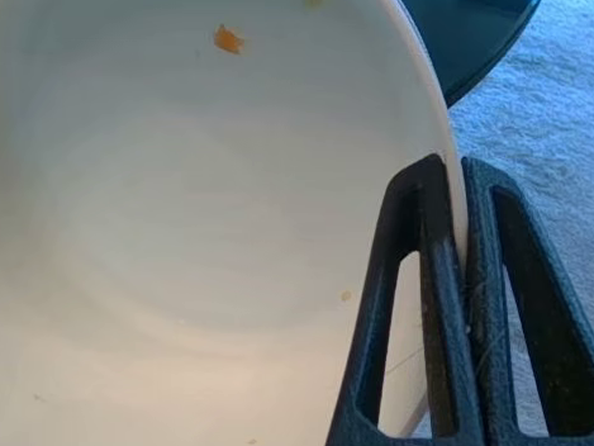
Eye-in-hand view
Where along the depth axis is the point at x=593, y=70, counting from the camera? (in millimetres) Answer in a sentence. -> Seen from the camera, the point at x=593, y=70 lies at a depth of 1215 mm.
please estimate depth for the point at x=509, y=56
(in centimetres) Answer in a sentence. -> The camera sees the point at x=509, y=56 at a depth of 124 cm.
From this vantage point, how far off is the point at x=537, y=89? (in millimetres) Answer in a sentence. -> From where the picture was taken, the point at x=537, y=89 is about 1202 mm away.
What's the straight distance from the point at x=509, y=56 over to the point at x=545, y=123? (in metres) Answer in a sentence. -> From the point at x=509, y=56 to the point at x=545, y=123 it is 0.15 m.
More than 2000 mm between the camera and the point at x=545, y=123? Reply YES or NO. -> NO.
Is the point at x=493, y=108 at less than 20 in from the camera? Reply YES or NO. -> NO.
